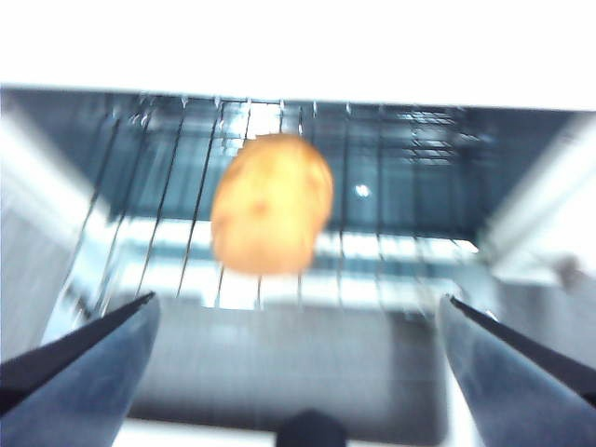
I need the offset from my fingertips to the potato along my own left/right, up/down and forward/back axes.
17 mm left, 6 mm up, 90 mm forward
